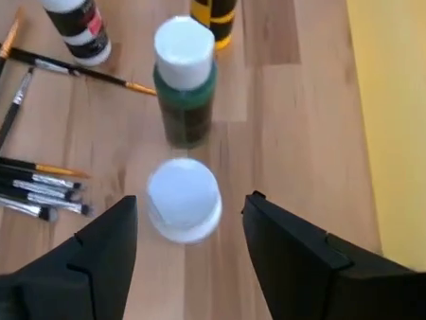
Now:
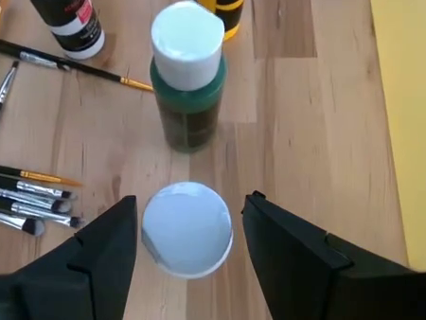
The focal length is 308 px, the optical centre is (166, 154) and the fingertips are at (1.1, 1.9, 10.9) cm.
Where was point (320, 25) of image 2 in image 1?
[304, 36]
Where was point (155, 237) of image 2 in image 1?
[159, 208]
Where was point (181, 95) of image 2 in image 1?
[179, 94]
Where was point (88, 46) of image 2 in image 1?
[96, 54]
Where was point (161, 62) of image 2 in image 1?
[162, 65]
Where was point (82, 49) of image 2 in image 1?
[91, 57]
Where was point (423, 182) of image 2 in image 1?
[394, 174]
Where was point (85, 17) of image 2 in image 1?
[95, 29]
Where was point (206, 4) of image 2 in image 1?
[201, 17]
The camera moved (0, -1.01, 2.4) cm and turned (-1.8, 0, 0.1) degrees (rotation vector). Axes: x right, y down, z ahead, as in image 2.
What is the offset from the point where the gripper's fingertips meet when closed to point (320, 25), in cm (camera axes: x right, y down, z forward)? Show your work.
Match in image 1: (304, 36)
Lens distortion: small, but there's too little parallax to triangulate reliably
Estimated depth ≈ 22.1 cm
Right of the camera ≈ 11.2 cm
Down from the camera ≈ -9.4 cm
From the fingertips = (right, down, depth) − fingertips = (11.2, -9.4, 22.1) − (1.1, 1.9, 10.9) = (10.1, -11.3, 11.2) cm
Between the fingers? no
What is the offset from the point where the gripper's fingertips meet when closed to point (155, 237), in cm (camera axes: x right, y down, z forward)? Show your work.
Match in image 1: (159, 208)
Lens distortion: small
With the camera's turn undone = (159, 208) rotated by (1.8, 0, -0.1) degrees = (159, 198)
Parallax in y = 198 − 237 = -39 px
Pixels from centre = 198 − 154 = 44 px
Depth = (focal length × move down − pixels from centre × move ahead) ÷ parallax = (308 × (-1.01) − 44 × 2.4) ÷ (-39) = (-311.08 − 105.6) ÷ (-39) = -416.68 ÷ (-39) = 10.7 cm
Right of the camera = (x − centre x) × depth ÷ focal length = (155 − 166) × 10.7 ÷ 308 = -0.4 cm
Down from the camera = (y − centre y) × depth ÷ focal length = (237 − 154) × 10.7 ÷ 308 = 2.9 cm
From the fingertips = (right, down, depth) − fingertips = (-0.4, 2.9, 10.7) − (1.1, 1.9, 10.9) = (-1.5, 1.0, -0.2) cm
Between the fingers? yes
